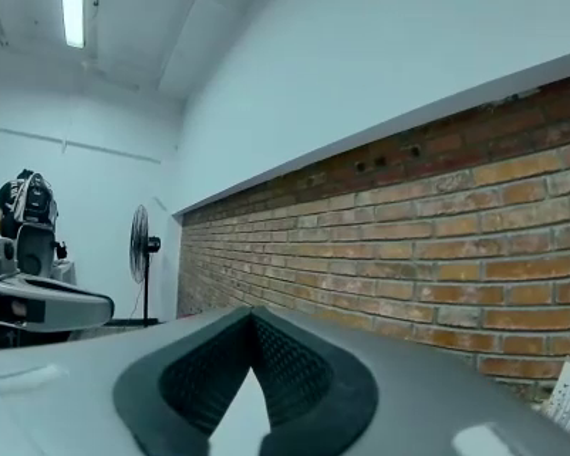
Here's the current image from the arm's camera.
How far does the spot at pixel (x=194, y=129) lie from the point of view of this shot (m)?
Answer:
Roughly 2.07 m from the viewpoint.
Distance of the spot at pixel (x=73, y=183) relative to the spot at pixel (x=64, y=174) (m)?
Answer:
Straight line: 0.17 m.
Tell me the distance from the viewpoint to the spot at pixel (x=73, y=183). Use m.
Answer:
The depth is 1.78 m.
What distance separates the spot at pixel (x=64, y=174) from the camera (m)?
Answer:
Looks like 1.70 m.
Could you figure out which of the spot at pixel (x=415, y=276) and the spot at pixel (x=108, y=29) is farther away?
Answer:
The more distant is the spot at pixel (x=108, y=29).
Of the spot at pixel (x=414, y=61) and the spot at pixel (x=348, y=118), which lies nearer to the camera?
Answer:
The spot at pixel (x=414, y=61) is in front.
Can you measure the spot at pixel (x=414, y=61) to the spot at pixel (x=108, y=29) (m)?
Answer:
3.01 m
